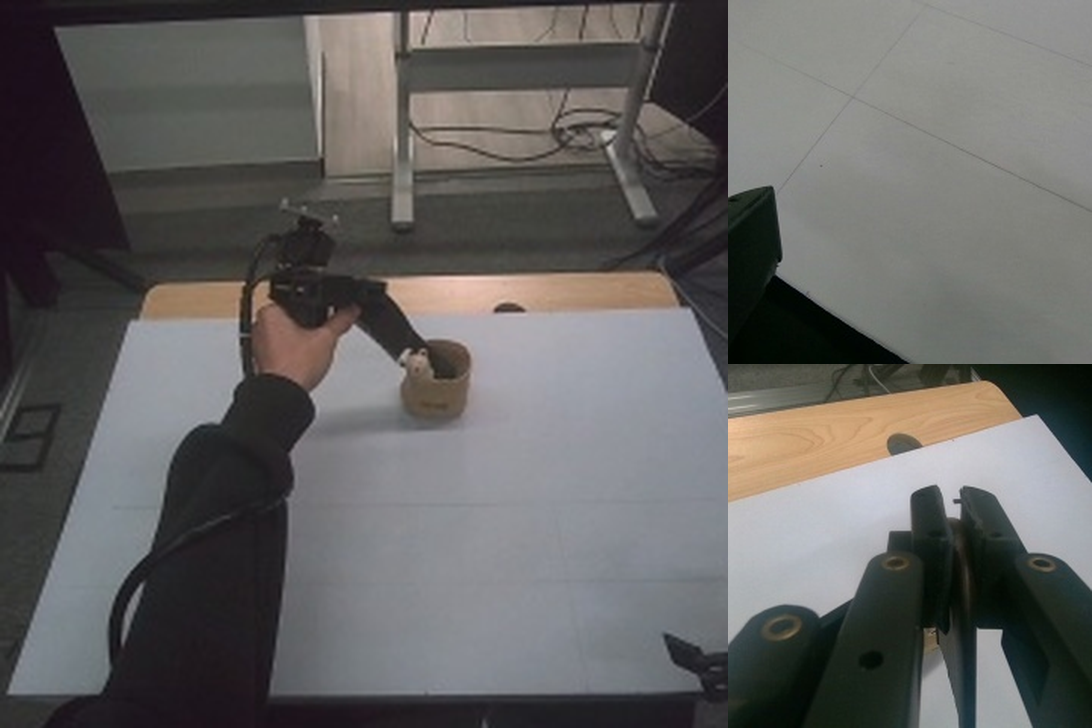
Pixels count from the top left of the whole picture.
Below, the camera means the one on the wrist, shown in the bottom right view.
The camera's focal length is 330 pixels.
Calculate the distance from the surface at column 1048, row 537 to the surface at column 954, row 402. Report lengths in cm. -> 23.9 centimeters
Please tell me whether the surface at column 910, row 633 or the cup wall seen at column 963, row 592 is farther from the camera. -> The cup wall seen at column 963, row 592 is more distant.
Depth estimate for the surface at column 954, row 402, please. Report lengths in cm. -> 47.4 centimeters from the camera.
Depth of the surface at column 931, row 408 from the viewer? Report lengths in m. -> Looks like 0.447 meters.
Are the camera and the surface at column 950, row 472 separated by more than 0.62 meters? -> no
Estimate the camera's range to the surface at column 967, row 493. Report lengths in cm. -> Maybe 11.4 centimeters.
